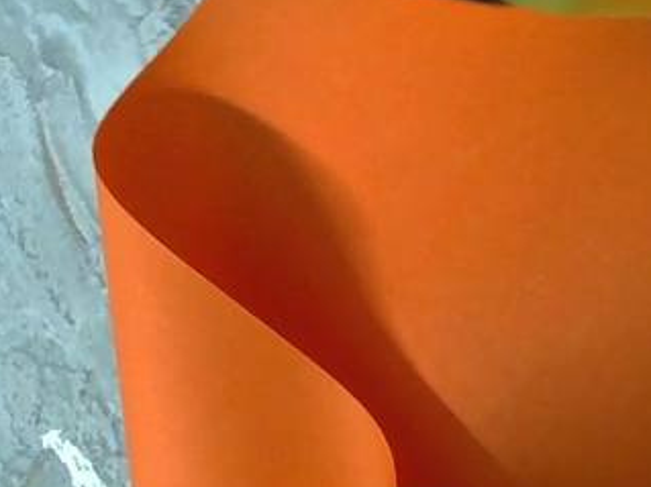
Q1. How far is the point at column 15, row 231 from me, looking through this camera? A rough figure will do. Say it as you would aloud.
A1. one hundred fifty-one millimetres

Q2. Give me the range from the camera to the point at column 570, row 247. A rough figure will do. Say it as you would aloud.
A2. ninety millimetres

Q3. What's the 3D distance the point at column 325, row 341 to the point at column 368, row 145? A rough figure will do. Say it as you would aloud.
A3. twenty-seven millimetres

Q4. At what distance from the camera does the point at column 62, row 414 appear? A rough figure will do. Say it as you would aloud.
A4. one hundred forty-four millimetres

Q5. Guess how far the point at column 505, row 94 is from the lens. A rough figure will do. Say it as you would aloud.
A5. ninety-four millimetres

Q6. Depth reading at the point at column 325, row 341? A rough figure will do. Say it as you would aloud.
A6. one hundred nine millimetres

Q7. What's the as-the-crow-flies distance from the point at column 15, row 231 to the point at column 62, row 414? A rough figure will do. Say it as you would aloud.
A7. thirty-five millimetres

